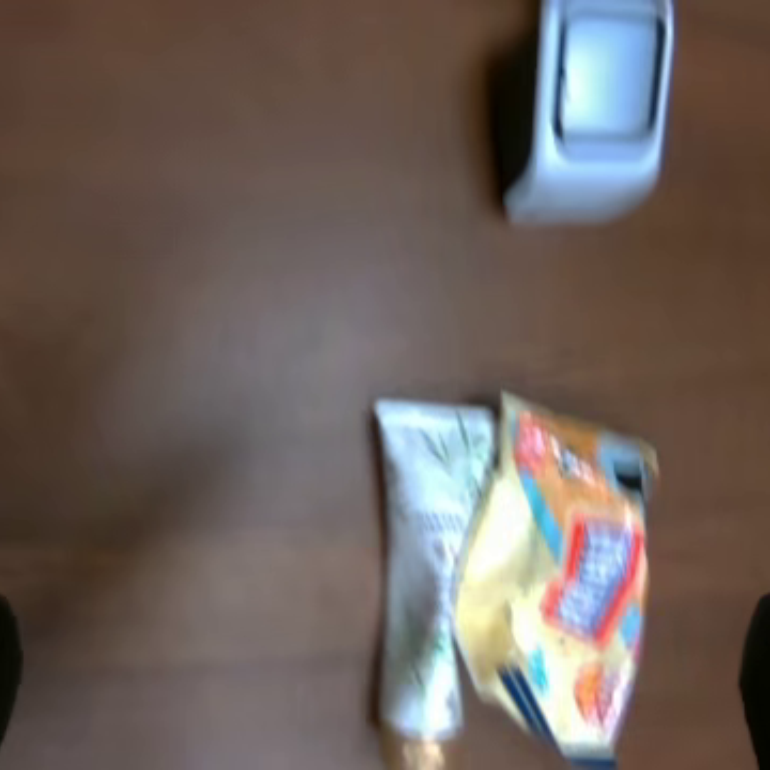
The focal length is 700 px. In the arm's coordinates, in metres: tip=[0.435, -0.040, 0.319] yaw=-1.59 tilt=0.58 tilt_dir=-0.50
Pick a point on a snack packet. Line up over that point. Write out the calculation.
Snack packet: pixel (552, 559)
Spot straight below the gripper: (205, 469)
Offset right in the picture ≈ 0.206 m
Offset up in the picture ≈ -0.054 m
Picture right, in the arm's axes = (cos(yaw), sin(yaw)) = (cos(-1.59), sin(-1.59)) = (-0.019, -1.000)
Picture up, in the arm's axes = (-sin(yaw), cos(yaw)) = (1.000, -0.019)
Move = offset right × picture right + offset up × picture up = 0.206 × (-0.019, -1.000) + (-0.054) × (1.000, -0.019) = (-0.058, -0.205) m
New position = tip + move = (0.435, -0.040) + (-0.058, -0.205) = (0.377, -0.245) m
Distance to move = √((-0.058)² + (-0.205)²) = 0.213 m
Lined up already (within 0.02 m)? 0.213 ≥ 0.02, so no
